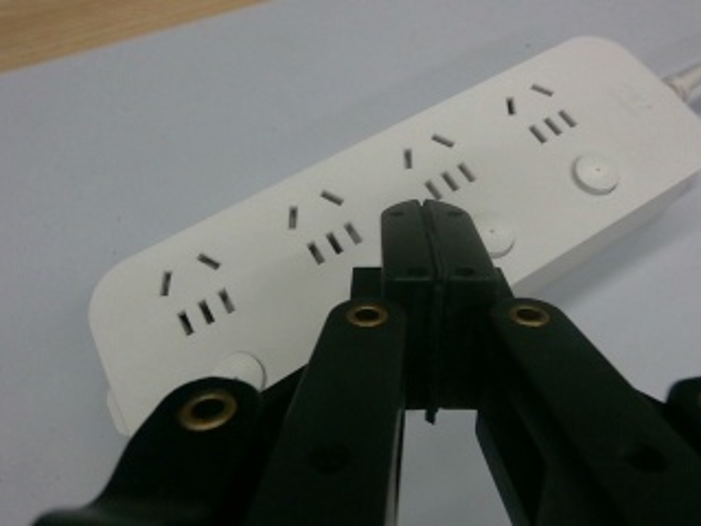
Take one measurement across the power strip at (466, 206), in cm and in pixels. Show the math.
Real span ≈ 20.0 cm
Endpoints: (109, 382), (681, 101)
Span in the image = √((681 - 109)² + (382 - 101)²) = 637 px
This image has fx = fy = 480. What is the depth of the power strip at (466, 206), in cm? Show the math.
Depth = focal length × real span / span in the image = 480 × 20.0 / 637 = 15.1 cm
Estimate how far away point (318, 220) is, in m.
0.146
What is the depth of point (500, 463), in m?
0.076
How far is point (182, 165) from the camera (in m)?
0.193
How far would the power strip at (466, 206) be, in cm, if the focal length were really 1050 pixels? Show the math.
Depth = focal length × real span / span in the image = 1050 × 20.0 / 637 = 33.0 cm
